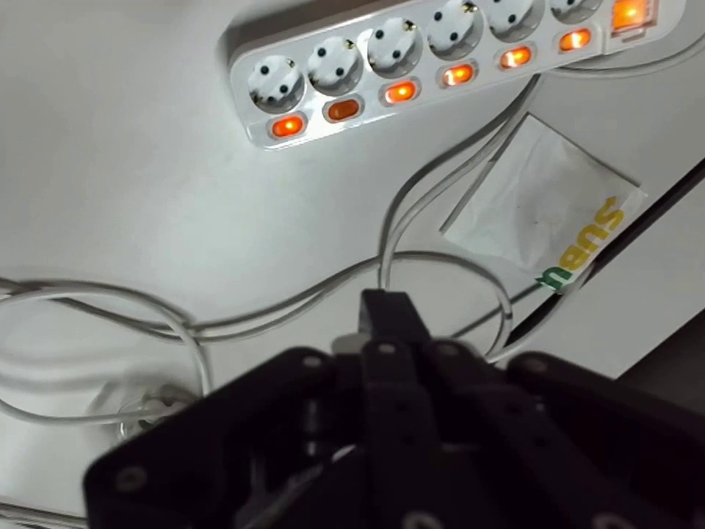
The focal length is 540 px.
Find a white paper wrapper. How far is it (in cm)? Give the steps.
Position in the image: (554, 204)
Endpoints: (513, 263), (587, 154)
Apparent size = √((587 - 513)² + (263 - 154)²) = 132 px
Actual size ≈ 11.6 cm
Distance from the camera = focal length × actual size / apparent size = 540 × 11.6 / 132 = 47.5 cm
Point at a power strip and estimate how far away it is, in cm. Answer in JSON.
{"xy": [325, 78], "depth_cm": 38.9}
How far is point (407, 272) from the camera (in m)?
0.517
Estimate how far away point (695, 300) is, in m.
0.599
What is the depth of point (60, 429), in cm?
55.4
